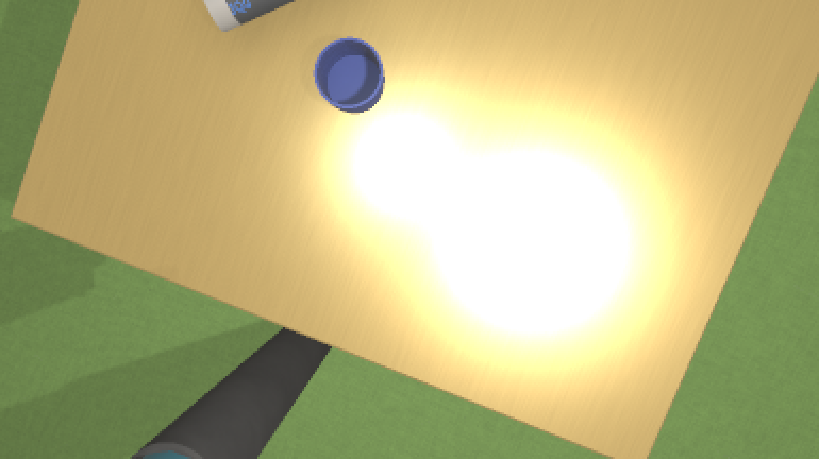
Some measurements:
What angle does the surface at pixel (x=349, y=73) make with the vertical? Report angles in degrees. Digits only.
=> 90
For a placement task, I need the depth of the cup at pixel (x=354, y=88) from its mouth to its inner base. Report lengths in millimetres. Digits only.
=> 36
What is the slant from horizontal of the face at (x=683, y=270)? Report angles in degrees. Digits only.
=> 0
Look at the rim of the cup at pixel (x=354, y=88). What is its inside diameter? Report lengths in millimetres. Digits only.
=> 48
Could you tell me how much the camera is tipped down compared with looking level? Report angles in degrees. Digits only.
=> 87
